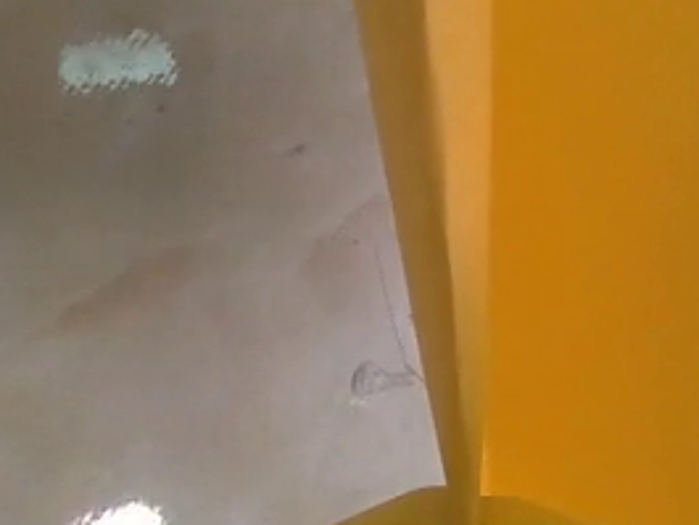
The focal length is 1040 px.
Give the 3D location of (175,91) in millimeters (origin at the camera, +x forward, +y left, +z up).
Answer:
(145, 24, 24)

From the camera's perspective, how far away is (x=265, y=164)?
157 millimetres

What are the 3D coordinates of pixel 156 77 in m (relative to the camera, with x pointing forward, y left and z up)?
(0.143, 0.026, 0.025)

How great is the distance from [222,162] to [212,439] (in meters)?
0.04

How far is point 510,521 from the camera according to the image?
0.278ft

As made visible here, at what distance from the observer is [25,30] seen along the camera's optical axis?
0.426ft

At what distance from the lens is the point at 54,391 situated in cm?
14.1

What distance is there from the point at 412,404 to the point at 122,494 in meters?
0.06

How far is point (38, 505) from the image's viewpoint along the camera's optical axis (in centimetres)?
14.2

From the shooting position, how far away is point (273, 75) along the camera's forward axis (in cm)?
15.5

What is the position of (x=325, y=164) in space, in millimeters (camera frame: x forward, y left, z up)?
(164, 3, 15)

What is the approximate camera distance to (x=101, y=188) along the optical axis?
14.0 cm

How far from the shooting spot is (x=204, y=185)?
0.15 meters

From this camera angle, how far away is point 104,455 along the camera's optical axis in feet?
0.48
